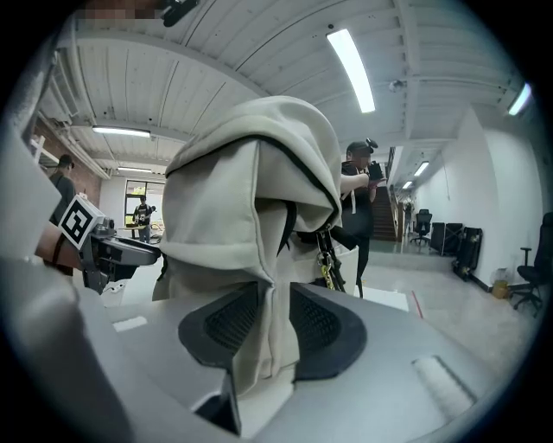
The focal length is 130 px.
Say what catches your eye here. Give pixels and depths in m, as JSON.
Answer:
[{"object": "bag", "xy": [242, 198], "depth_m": 0.104}]

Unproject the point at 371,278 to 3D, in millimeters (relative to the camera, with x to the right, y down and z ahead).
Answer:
(1685, 1027, 1843)

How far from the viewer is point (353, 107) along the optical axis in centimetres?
165.4

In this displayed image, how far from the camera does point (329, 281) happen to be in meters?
0.156

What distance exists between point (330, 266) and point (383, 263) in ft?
10.525

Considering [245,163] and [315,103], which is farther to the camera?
[315,103]

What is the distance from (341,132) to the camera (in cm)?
244.7

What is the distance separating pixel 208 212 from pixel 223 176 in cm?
3.6

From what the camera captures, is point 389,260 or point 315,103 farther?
point 389,260

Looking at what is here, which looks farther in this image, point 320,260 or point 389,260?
point 389,260

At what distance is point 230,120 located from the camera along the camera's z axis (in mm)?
117

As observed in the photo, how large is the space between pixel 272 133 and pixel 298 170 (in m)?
0.040

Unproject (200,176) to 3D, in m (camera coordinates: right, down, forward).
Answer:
(-0.089, -0.050, 0.138)

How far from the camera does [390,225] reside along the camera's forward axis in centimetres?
292.2

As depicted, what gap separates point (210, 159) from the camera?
131 mm

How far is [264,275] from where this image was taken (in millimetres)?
103

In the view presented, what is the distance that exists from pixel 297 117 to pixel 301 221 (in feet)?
0.395

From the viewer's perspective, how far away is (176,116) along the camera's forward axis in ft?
5.583
